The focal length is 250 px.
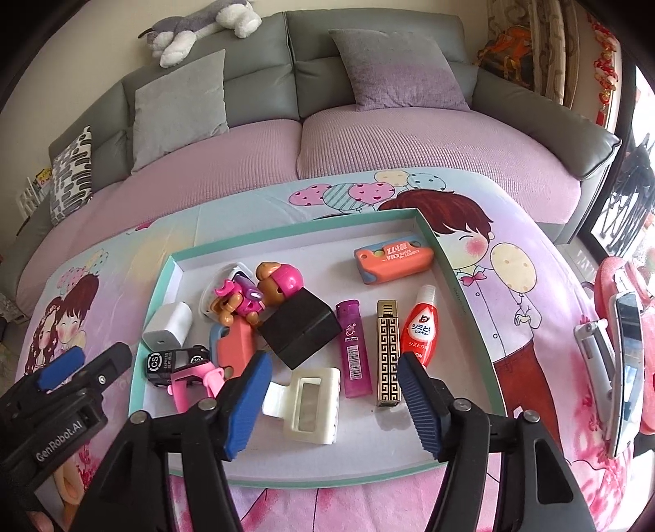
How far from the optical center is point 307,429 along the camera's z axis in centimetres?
14.3

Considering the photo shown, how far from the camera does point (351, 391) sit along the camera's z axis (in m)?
0.17

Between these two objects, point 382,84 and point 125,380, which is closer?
point 125,380

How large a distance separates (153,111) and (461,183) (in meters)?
0.96

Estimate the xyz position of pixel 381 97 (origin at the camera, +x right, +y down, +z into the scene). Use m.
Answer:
(0.148, -0.575, 0.586)

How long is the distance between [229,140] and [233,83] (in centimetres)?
32.5

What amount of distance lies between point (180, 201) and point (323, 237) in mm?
351

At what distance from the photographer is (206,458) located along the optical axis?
0.05 meters

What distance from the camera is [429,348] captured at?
0.561 ft

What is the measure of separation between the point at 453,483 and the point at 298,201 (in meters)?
0.34

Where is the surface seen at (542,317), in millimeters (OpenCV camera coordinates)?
(199, 27, 176)

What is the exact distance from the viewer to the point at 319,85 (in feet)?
2.20

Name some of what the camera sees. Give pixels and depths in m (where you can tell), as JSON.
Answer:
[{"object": "watch", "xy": [193, 383]}, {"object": "tray", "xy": [467, 316], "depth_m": 0.178}]

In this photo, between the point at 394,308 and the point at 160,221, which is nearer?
the point at 394,308

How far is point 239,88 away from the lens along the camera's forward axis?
0.64 m

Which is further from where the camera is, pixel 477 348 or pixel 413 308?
pixel 413 308

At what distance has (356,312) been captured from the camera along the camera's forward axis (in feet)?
0.67

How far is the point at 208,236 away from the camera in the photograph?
307 mm
